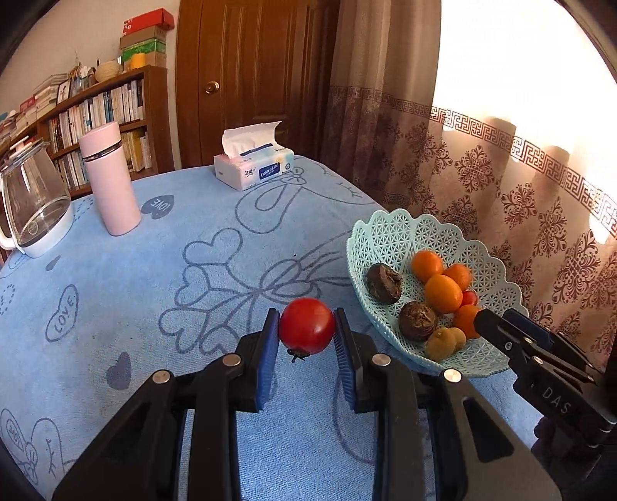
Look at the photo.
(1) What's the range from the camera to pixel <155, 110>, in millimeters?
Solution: About 786 millimeters.
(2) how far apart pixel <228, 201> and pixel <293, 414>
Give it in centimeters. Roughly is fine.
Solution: About 30 centimeters.
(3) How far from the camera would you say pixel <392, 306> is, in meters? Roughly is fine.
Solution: About 0.22 meters.
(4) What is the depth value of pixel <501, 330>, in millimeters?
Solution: About 107 millimeters.
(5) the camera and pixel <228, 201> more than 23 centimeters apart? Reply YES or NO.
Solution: YES.
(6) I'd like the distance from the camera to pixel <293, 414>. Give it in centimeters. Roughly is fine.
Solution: About 14 centimeters.
